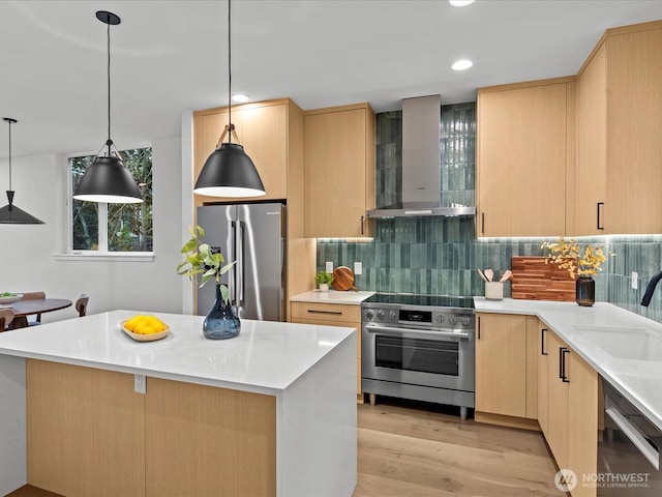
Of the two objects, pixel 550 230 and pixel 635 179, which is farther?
pixel 550 230

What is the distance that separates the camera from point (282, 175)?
10.7 feet

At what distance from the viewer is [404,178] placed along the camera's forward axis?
332 centimetres

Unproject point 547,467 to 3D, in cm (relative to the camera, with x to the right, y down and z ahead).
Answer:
(133, 134, 230)

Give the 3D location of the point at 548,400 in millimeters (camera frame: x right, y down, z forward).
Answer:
(1362, 948, 2348)

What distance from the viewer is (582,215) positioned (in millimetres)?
2613

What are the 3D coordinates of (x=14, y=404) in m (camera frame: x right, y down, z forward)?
(-1.64, 0.81, 1.95)

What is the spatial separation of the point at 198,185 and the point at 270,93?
1677 mm

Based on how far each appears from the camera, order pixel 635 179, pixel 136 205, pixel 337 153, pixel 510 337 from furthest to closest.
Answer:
pixel 136 205 > pixel 337 153 > pixel 510 337 > pixel 635 179

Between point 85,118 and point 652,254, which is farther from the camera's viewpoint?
point 85,118

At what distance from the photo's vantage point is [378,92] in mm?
3127

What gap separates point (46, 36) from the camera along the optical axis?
2.23m

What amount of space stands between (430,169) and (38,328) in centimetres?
298

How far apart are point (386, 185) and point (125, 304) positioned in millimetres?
3575

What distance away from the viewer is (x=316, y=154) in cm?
352

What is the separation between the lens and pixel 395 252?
3613 millimetres

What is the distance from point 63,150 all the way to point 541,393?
19.7 ft

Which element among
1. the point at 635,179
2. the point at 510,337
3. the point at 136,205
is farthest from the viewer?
the point at 136,205

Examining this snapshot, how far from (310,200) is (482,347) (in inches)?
76.0

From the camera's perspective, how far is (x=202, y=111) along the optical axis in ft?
11.5

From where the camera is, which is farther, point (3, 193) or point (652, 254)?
point (3, 193)

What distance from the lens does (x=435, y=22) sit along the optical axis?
2.12 metres

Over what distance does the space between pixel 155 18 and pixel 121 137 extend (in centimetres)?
278
